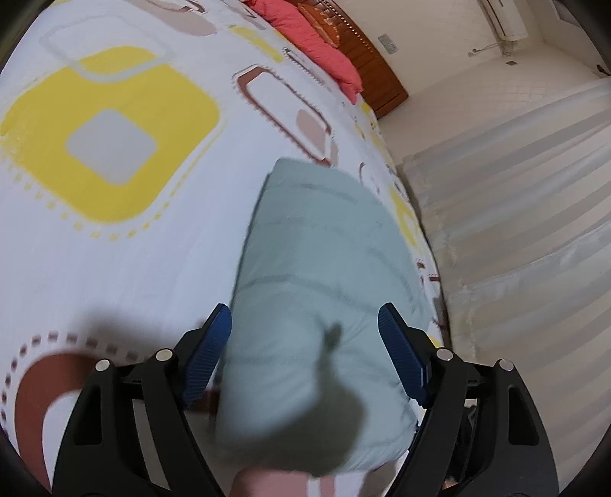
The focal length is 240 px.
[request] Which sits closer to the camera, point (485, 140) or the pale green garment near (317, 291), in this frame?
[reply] pale green garment near (317, 291)
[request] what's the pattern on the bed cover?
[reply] rounded squares with dotted outlines
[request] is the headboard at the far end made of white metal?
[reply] No, the headboard is brown and looks like wood.
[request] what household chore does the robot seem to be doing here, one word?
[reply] Folding
